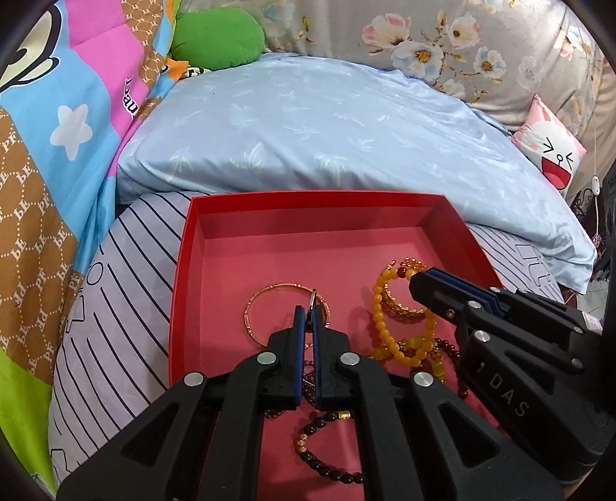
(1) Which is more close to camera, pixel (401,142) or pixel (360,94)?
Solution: Pixel (401,142)
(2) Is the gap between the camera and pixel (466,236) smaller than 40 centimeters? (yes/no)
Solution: Yes
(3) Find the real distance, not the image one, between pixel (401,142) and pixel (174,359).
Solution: 36.9 centimeters
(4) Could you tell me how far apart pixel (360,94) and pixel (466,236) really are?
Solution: 43.6 centimeters
